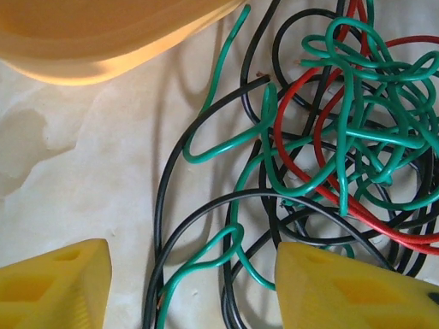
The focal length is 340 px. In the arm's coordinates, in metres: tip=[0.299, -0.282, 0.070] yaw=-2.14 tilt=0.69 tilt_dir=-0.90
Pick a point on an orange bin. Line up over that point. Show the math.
Orange bin: at (93, 4)
Where the gripper would land: (160, 238)
Error right in the image: about -0.035 m
Error up in the image: about 0.102 m
Image right, in the arm's axes = (cos(yaw), sin(yaw)) = (cos(-2.14), sin(-2.14)) = (-0.539, -0.842)
Image up, in the arm's axes = (-sin(yaw), cos(yaw)) = (0.842, -0.539)
Move = error right * image right + error up * image up = -0.035 * (-0.539, -0.842) + 0.102 * (0.842, -0.539) = (0.105, -0.026) m
New position = tip + move = (0.299, -0.282) + (0.105, -0.026) = (0.404, -0.308) m
Distance to move = sqrt(0.105^2 + (-0.026)^2) = 0.108 m
Already lined up (within 0.02 m)? 0.108 >= 0.02, so no
